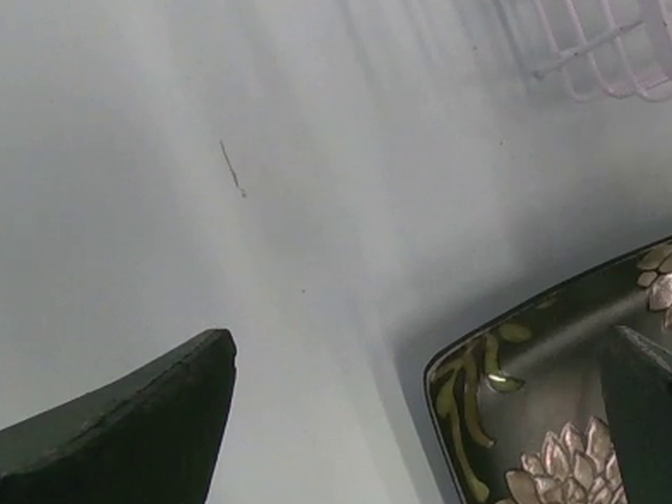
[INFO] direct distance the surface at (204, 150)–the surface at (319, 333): 0.091 metres.
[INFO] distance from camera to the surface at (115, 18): 0.279 metres.
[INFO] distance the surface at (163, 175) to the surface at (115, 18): 0.064 metres.
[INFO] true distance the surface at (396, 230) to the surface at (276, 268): 0.055 metres.
